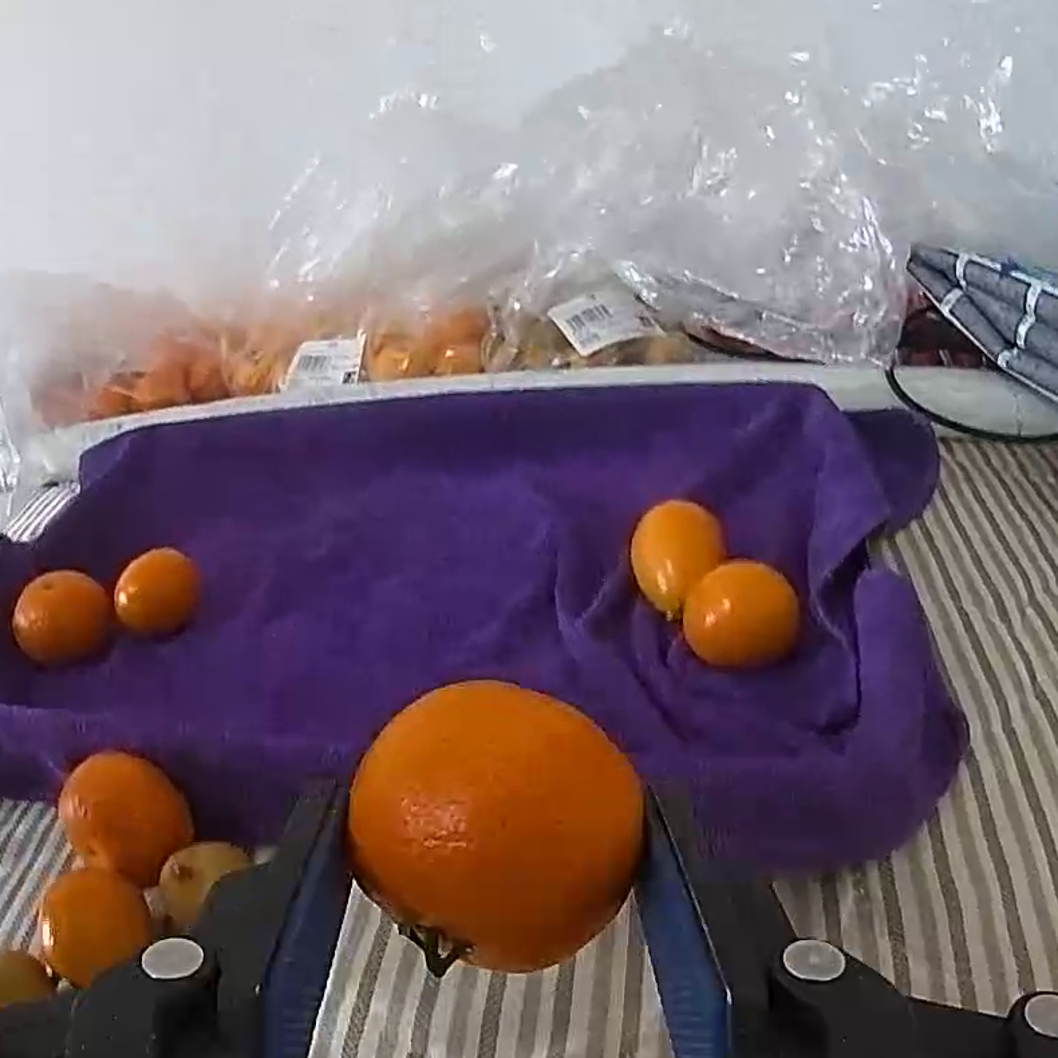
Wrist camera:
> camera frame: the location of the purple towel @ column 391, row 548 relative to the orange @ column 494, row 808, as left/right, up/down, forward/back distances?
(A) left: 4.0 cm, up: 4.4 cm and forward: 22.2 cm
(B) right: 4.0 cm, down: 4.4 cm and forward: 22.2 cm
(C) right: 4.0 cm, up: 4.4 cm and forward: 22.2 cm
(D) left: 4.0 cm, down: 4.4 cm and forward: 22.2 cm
A
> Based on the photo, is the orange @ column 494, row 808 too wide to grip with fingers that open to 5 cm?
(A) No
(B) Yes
A
